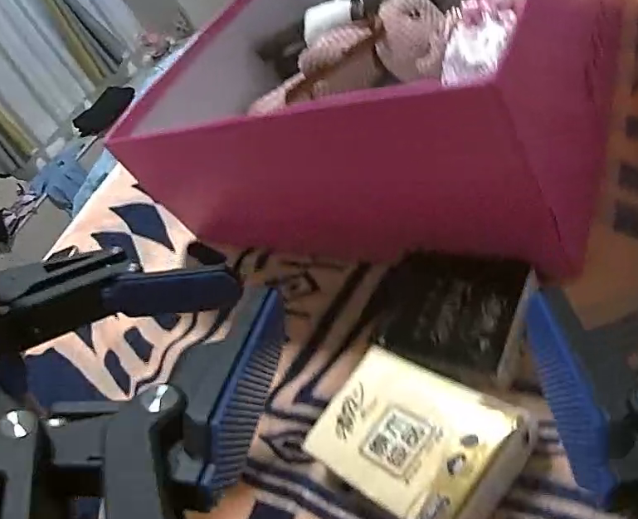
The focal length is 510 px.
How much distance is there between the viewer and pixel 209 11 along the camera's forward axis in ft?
8.145

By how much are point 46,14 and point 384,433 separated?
2.838 meters

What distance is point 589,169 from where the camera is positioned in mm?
195

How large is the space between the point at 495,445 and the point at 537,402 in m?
0.035

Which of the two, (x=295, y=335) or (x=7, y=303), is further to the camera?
(x=295, y=335)

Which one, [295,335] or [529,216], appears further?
[295,335]

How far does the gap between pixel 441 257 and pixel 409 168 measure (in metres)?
0.055

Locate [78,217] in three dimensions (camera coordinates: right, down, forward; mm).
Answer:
(-319, -42, 619)

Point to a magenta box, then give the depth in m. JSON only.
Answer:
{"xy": [392, 164], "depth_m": 0.184}

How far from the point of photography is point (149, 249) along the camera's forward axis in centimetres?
43.2

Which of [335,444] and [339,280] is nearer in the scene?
[335,444]

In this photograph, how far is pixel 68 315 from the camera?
0.195m

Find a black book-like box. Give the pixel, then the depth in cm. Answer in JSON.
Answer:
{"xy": [458, 314], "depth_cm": 19.7}

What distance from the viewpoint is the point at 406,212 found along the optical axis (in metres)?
0.208

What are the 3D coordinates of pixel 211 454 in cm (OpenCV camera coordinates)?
(-1.7, 3.1, 7.5)

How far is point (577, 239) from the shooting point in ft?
0.615

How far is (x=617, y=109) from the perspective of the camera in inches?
8.93

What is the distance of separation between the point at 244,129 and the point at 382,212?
69mm

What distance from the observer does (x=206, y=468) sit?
74mm

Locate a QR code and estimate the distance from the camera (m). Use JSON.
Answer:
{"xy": [396, 442], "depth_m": 0.171}
